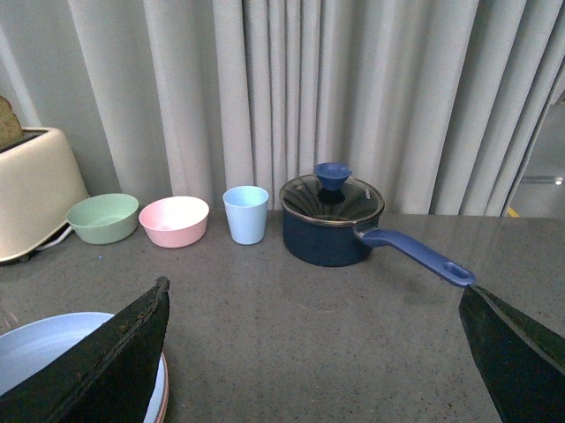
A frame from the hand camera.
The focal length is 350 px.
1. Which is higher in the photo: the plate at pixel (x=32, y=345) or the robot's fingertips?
the robot's fingertips
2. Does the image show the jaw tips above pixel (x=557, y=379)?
yes
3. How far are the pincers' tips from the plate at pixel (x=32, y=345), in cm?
41.9
